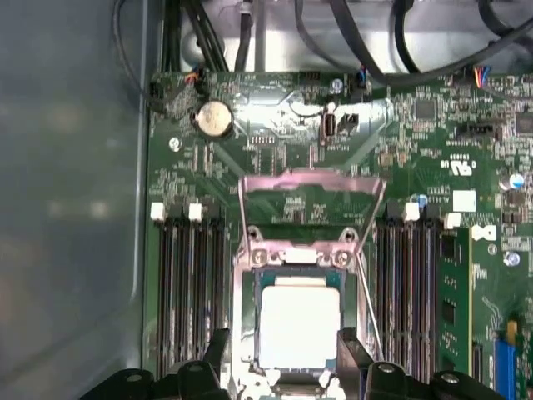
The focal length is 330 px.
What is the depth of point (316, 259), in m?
0.18
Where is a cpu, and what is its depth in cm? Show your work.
Location: (300, 323)
Edges: (299, 277), (299, 368)
Apparent size = 368 - 277 = 91 px
Actual size ≈ 5.0 cm
Depth = focal length × actual size / apparent size = 330 × 5.0 / 91 = 18.1 cm
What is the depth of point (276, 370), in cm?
18.6
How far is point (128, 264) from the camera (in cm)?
17.8
